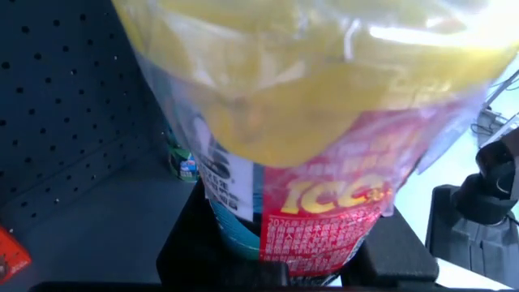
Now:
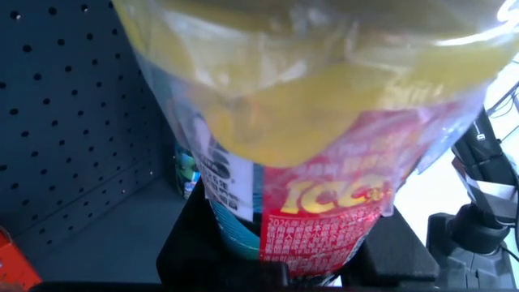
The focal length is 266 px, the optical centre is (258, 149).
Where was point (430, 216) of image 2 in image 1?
[434, 189]
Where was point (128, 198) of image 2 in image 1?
[116, 173]
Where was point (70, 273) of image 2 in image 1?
[56, 246]
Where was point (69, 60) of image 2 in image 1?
[26, 20]
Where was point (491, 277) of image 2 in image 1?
[497, 248]
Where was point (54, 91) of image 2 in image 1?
[15, 54]
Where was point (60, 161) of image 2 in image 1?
[34, 132]
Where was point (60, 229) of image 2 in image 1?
[44, 203]
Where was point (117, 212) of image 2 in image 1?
[104, 186]
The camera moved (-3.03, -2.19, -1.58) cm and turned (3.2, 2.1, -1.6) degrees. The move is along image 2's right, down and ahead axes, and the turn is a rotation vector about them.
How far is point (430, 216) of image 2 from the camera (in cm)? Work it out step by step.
Same point in image 1: (434, 189)
Lens distortion: small
Corrected for the turn = (434, 189) rotated by (-3.2, -2.1, 1.6) degrees = (421, 208)
Shift in x = 421 - 430 = -9 px, too small to triangulate
Estimated depth ≈ 61.9 cm
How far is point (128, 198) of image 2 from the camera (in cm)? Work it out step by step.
Same point in image 1: (116, 173)
Lens distortion: small
Corrected for the turn = (116, 173) rotated by (-3.2, -2.1, 1.6) degrees = (101, 184)
Shift in x = 101 - 128 = -27 px
Pixels from centre = 101 - 258 = -157 px
Depth = (focal length * move right - pixels from centre * move ahead) / shift = (266 * (-3.03) - (-157) * (-1.58)) / (-27) = (-805.98 - 248.06) / (-27) = -1054.04 / (-27) = 39.0 cm
